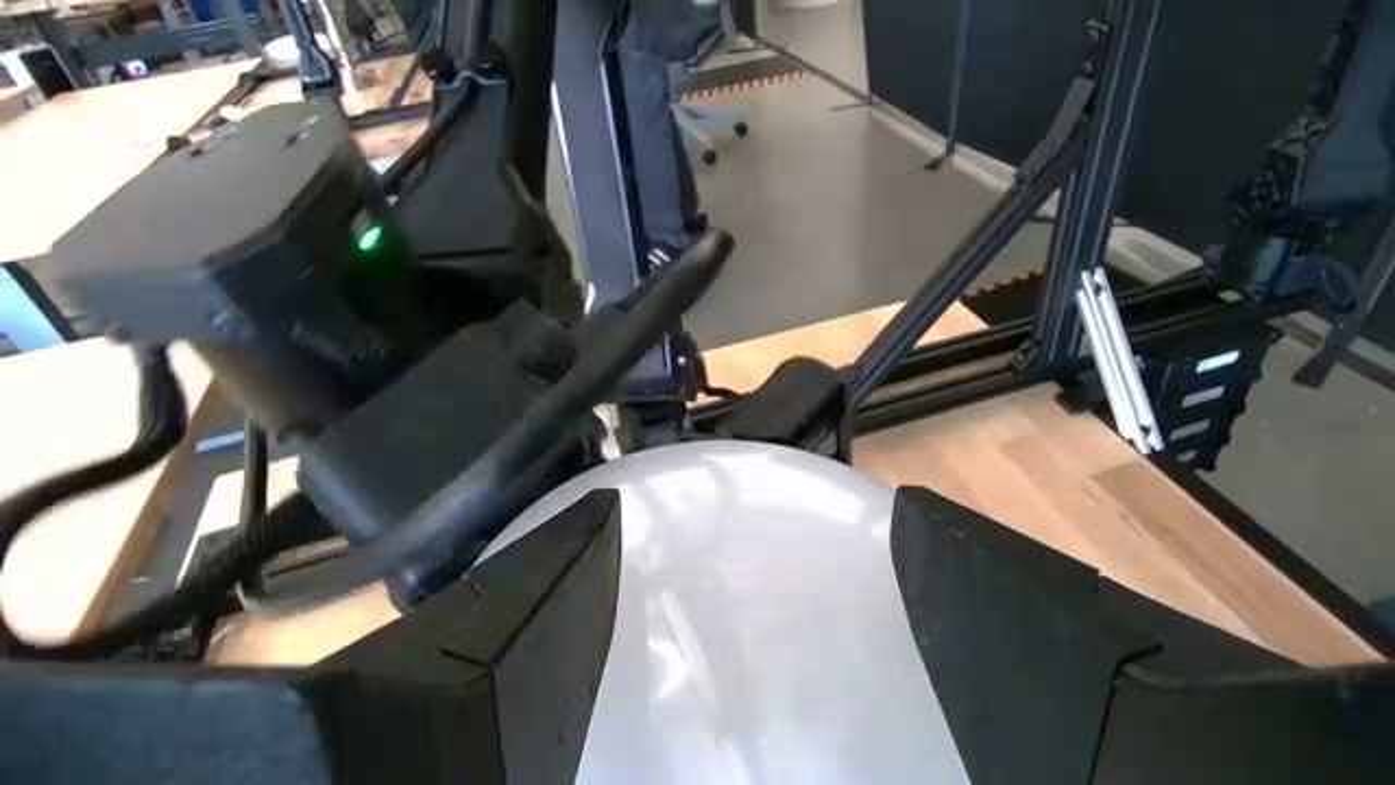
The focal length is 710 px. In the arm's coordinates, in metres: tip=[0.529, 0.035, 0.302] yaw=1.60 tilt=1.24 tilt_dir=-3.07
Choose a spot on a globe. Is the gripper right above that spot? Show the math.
Globe: at (753, 589)
Spot straight below the gripper: (773, 567)
Gap right in the picture ~ -0.003 m
Gap up in the picture ~ -0.003 m
Picture right, in the arm's axes = (cos(yaw), sin(yaw)) = (cos(1.60), sin(1.60)) = (-0.029, 1.000)
Picture up, in the arm's axes = (-sin(yaw), cos(yaw)) = (-1.000, -0.029)
Move = gap right * picture right + gap up * picture up = -0.003 * (-0.029, 1.000) + (-0.003) * (-1.000, -0.029) = (0.003, -0.003) m
Target = tip + move = (0.529, 0.035) + (0.003, -0.003) = (0.532, 0.032) m
Distance to move = sqrt(0.003**2 + (-0.003)**2) = 0.004 m
Lined up (within 0.02 m)? 0.004 < 0.02, so yes
